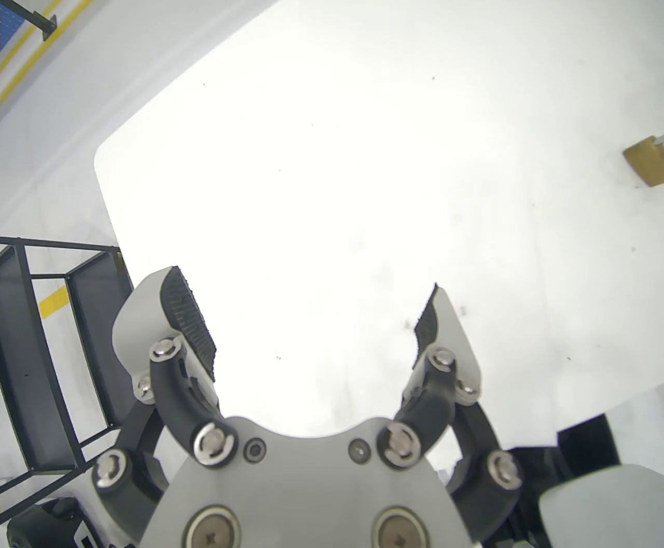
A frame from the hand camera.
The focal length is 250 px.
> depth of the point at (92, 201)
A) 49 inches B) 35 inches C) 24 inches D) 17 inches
A
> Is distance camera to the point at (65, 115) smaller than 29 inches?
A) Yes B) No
B
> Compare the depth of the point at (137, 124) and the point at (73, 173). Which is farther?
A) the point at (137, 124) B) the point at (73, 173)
B
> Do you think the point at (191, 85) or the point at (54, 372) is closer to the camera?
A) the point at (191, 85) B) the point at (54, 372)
A
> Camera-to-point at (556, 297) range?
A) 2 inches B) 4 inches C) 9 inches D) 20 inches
C
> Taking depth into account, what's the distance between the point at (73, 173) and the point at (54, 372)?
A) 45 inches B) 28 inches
A
